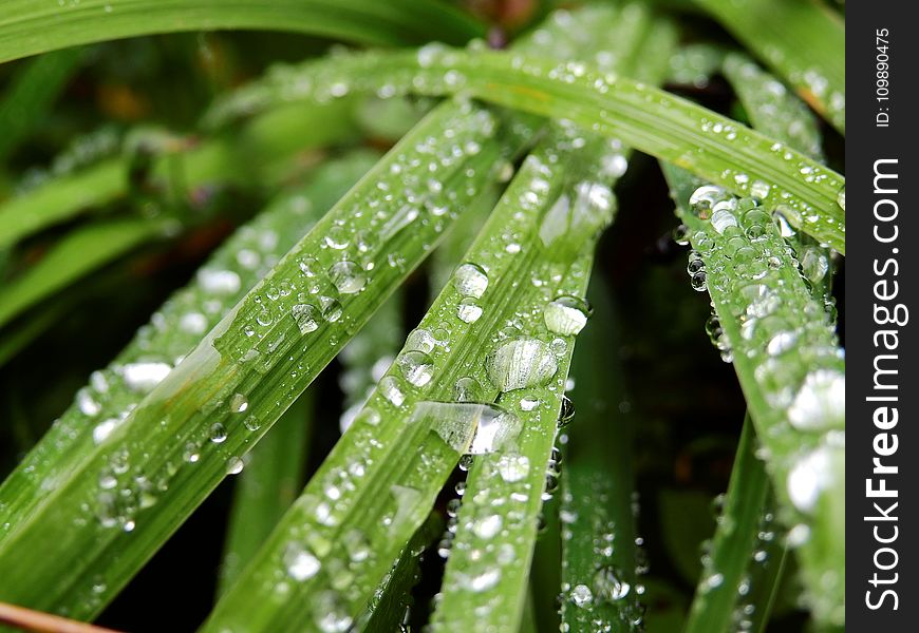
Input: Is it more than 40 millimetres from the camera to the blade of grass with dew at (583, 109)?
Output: Yes.
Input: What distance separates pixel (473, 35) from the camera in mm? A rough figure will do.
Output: Roughly 125 millimetres.
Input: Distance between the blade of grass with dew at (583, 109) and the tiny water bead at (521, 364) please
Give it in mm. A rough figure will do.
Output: Roughly 28 millimetres.
